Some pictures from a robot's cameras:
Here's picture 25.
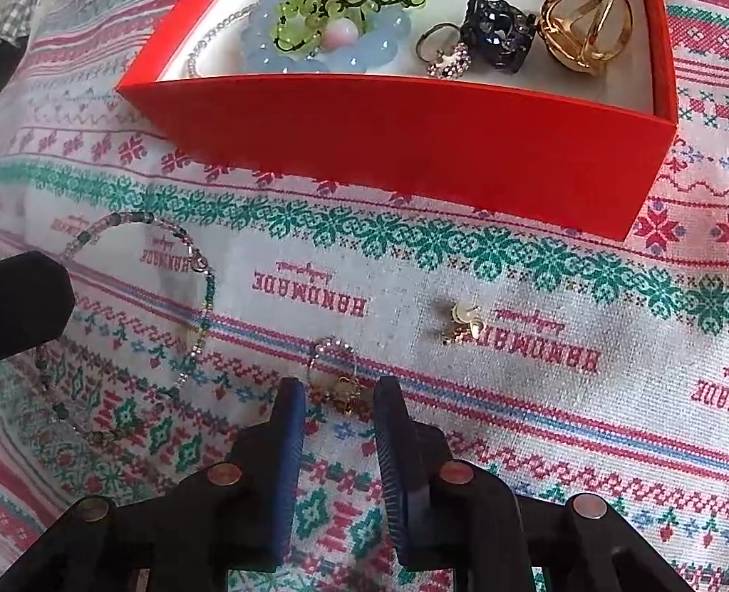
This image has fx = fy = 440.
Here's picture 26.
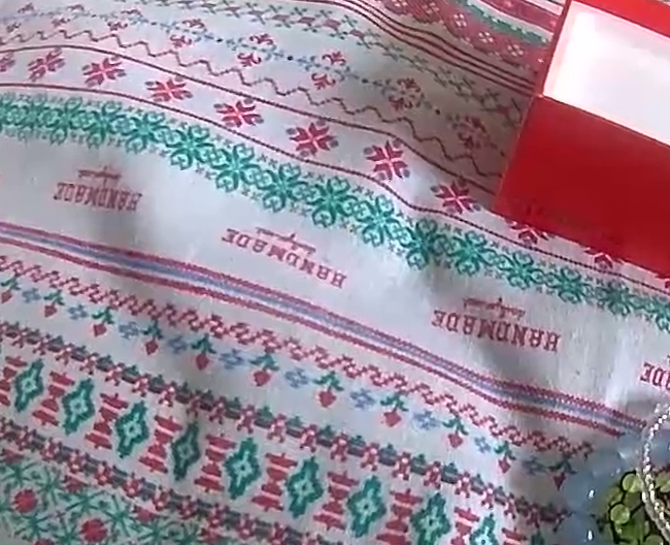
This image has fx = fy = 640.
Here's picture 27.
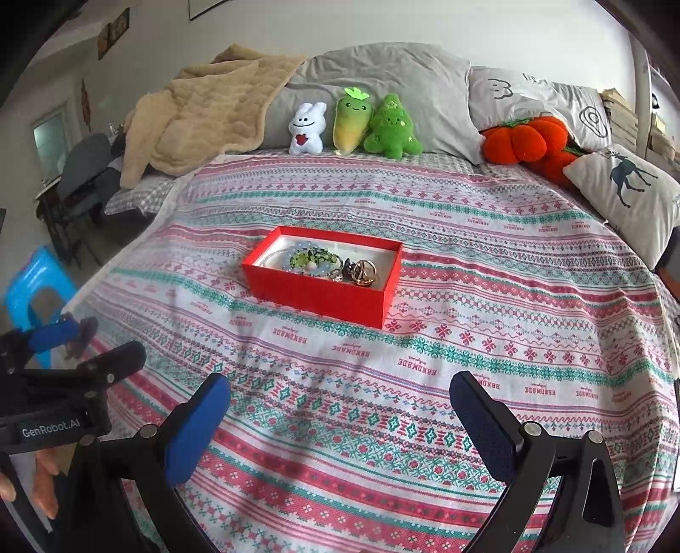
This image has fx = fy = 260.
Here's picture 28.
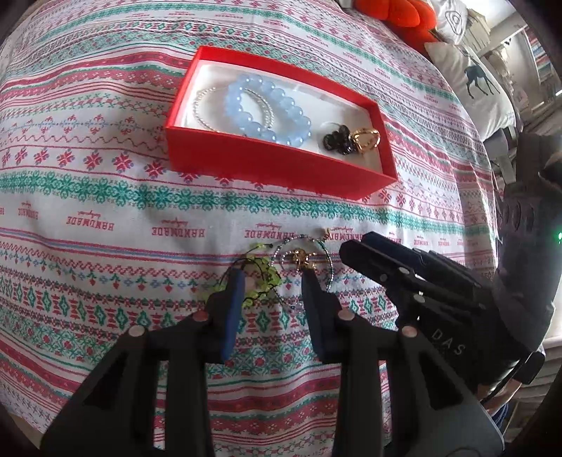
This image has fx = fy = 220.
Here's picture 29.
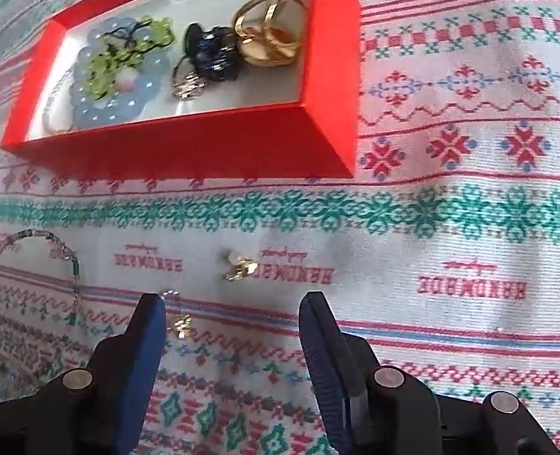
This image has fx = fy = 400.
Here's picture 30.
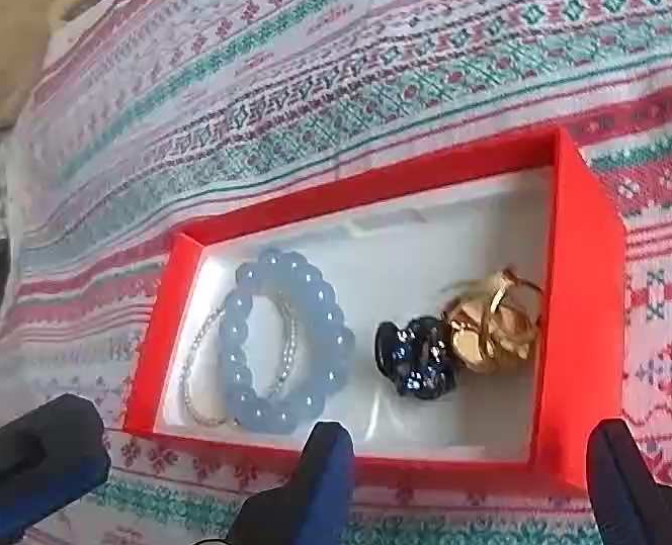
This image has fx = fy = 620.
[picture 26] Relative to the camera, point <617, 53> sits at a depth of 22 cm.
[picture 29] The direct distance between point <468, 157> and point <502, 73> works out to 4 cm.
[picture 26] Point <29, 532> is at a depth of 15 cm.
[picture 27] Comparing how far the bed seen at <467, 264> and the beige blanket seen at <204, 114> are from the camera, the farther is the beige blanket.
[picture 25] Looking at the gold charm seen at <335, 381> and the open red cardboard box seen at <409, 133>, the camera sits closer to the open red cardboard box.
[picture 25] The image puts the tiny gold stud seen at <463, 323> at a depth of 12 cm.
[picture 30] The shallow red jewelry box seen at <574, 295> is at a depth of 15 cm.
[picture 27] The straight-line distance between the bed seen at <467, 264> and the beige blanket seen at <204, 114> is 111 cm.
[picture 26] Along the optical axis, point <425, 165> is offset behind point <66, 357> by 5 cm.
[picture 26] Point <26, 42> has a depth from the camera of 24 cm.
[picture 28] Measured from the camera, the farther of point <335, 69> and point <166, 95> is point <335, 69>.
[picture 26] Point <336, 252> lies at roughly 21 cm from the camera.
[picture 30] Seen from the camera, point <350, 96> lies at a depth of 29 cm.
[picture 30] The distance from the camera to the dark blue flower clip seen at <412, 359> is 17 cm.
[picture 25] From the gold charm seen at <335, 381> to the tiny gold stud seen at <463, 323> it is 4 cm.
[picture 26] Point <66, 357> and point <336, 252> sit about 9 cm from each other.
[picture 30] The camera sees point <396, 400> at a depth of 18 cm.
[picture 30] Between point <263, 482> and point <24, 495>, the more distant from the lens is point <263, 482>.
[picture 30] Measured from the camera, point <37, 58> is 85 cm away.
